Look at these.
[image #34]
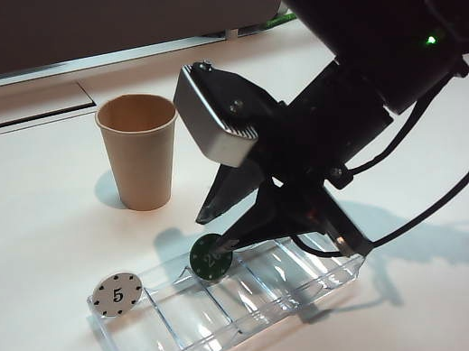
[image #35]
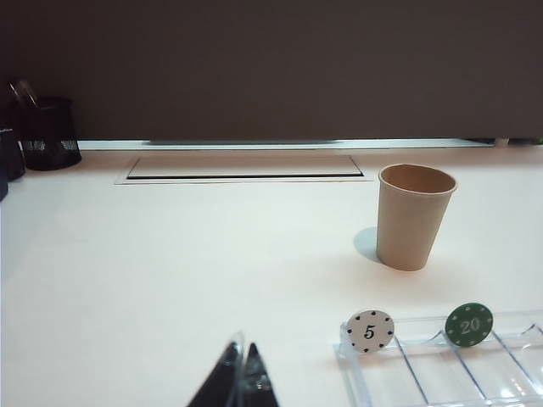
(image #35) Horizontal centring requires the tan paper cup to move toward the left.
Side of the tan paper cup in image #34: left.
